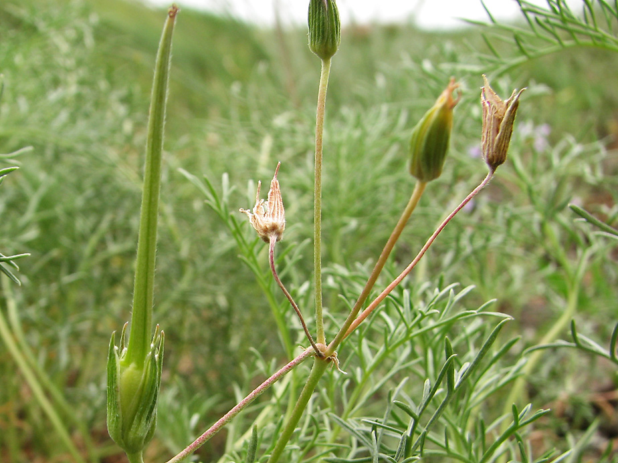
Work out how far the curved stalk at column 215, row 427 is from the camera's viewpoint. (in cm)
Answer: It's roughly 8.7 cm from the lens.
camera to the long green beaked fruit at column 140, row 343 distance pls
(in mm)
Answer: Looks like 85 mm.
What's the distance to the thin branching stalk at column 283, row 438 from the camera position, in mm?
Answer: It's about 91 mm away.
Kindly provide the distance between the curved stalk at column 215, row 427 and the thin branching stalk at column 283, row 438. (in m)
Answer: 0.009 m
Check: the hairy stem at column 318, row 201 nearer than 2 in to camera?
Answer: No.
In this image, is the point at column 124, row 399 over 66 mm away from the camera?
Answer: Yes.
